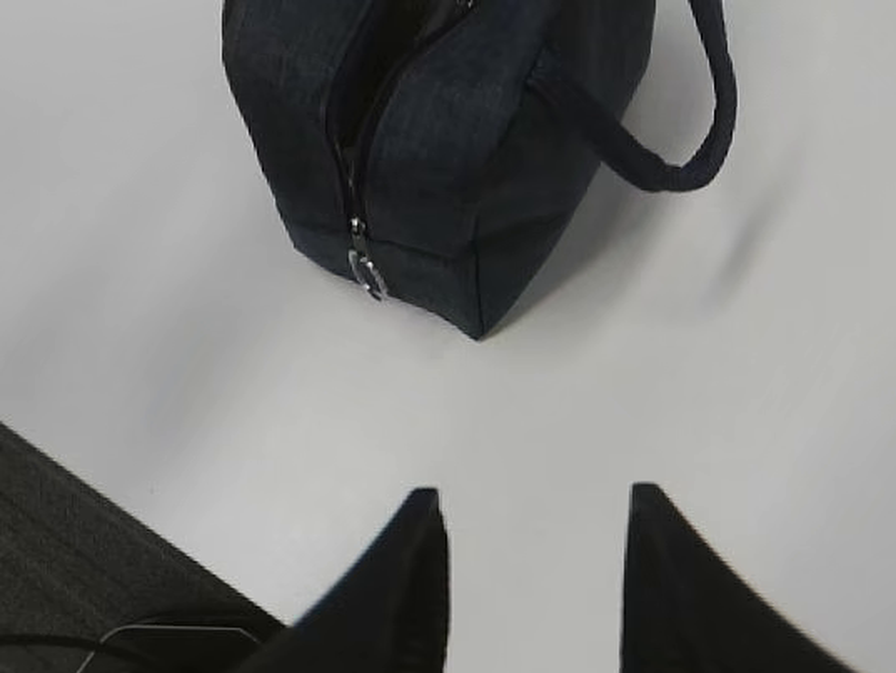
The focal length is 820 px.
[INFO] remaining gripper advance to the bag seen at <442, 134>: 0.22 m.
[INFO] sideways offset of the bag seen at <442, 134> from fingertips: 0.03 m to the left.
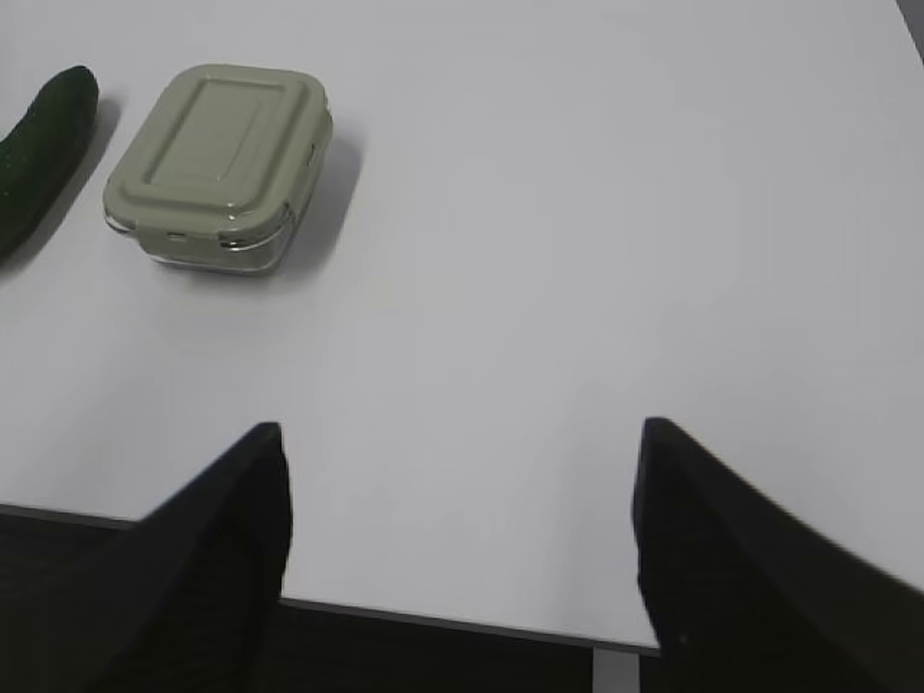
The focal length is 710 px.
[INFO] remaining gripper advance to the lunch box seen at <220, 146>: 0.31 m.
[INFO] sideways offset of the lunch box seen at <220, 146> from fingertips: 0.13 m to the left.
